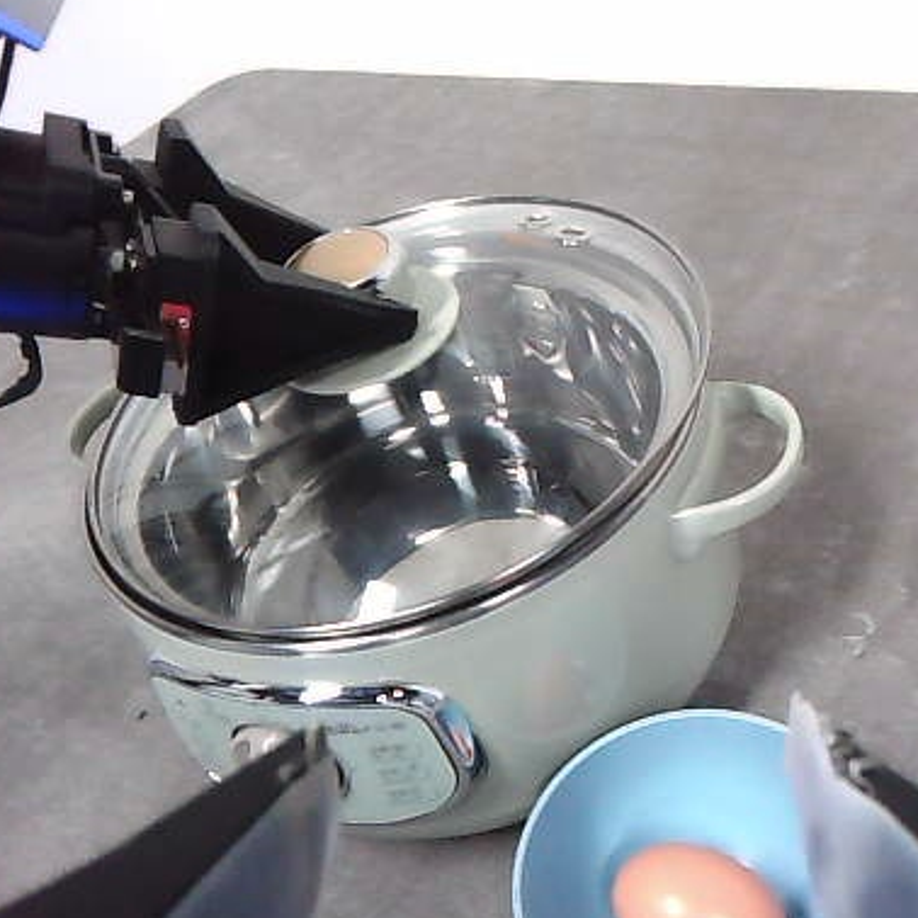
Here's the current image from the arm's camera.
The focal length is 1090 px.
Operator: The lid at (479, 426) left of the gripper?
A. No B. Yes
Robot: B.
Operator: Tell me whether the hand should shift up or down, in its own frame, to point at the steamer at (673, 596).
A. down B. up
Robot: A.
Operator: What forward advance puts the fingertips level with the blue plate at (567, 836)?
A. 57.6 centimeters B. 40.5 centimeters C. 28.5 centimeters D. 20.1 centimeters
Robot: D.
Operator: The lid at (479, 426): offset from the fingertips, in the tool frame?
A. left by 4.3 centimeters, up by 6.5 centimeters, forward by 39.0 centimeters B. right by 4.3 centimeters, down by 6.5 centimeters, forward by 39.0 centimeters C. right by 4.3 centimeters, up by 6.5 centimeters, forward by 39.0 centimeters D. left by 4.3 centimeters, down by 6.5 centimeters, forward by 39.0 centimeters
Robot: D.
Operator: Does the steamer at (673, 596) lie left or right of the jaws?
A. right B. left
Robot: A.
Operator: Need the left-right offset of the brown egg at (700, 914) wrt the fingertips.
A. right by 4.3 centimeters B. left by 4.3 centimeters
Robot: A.
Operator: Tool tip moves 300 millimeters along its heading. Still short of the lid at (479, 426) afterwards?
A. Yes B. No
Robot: A.
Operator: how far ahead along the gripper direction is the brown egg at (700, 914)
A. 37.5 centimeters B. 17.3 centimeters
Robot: B.
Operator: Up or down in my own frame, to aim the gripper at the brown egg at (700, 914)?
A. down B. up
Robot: A.
